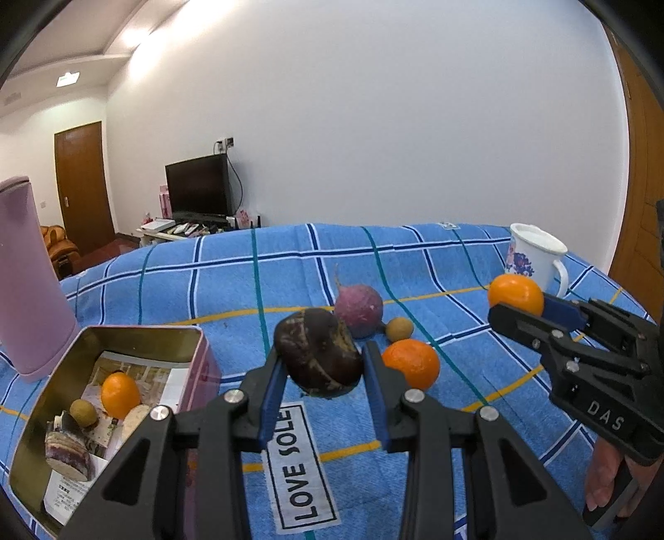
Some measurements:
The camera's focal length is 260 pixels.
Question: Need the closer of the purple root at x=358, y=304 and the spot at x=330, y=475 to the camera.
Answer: In this photo, of the purple root at x=358, y=304 and the spot at x=330, y=475, the one closer to the camera is the spot at x=330, y=475.

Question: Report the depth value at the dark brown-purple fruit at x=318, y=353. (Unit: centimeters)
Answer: The estimated depth of the dark brown-purple fruit at x=318, y=353 from the camera is 9.5 centimeters.

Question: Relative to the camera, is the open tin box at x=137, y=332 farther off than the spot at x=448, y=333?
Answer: nope

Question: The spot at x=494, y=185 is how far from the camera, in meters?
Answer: The spot at x=494, y=185 has a depth from the camera of 0.949 meters.

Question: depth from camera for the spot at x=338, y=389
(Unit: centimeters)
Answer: The range from the camera to the spot at x=338, y=389 is 9.6 centimeters.

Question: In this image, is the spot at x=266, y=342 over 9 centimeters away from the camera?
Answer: yep

